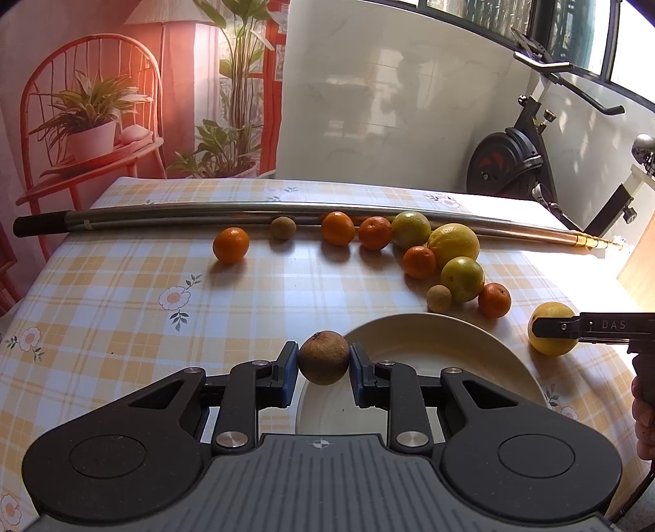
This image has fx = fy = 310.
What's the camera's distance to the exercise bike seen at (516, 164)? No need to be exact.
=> 104 cm
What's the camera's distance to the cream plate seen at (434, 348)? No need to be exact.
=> 24 cm
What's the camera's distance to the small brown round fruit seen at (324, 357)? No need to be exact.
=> 14 cm
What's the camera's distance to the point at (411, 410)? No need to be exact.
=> 7 cm
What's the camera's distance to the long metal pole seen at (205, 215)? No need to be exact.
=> 34 cm
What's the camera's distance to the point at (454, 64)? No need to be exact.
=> 111 cm
